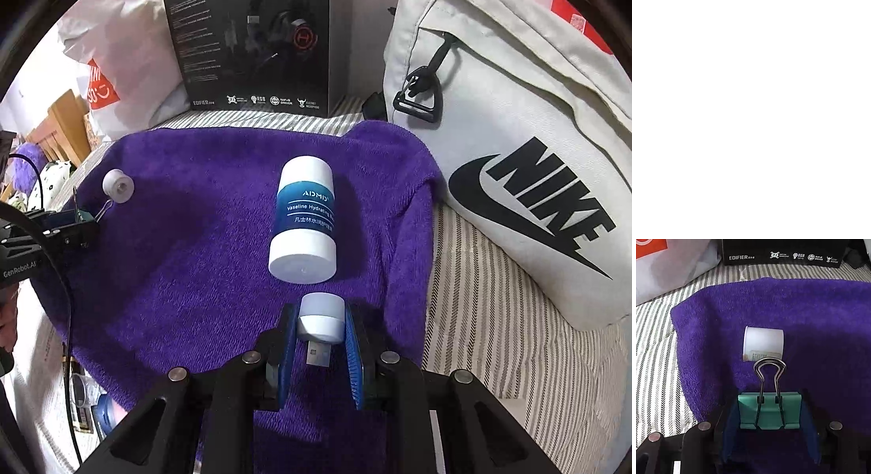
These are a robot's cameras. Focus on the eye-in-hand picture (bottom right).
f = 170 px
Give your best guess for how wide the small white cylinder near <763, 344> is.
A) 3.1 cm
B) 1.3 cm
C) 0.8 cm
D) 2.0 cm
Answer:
A
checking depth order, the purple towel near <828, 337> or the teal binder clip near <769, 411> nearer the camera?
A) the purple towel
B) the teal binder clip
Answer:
B
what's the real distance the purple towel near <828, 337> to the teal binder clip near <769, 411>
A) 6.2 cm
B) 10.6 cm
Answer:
B
